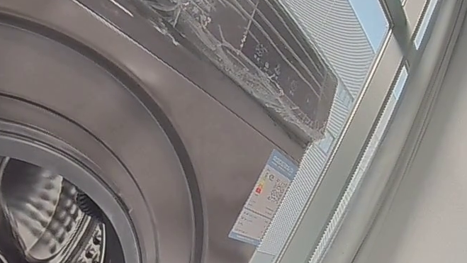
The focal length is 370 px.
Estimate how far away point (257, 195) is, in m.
0.41
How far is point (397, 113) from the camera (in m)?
2.27
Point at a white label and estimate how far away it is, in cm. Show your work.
Location: (275, 178)
Endpoints: (242, 242), (287, 157)
Span in pixels = √((287 − 242)² + (242 − 157)²) = 96 px
Actual span ≈ 11.1 cm
Depth = focal length × actual span ÷ span in pixels = 370 × 11.1 ÷ 96 = 42.8 cm
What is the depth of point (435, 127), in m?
2.37
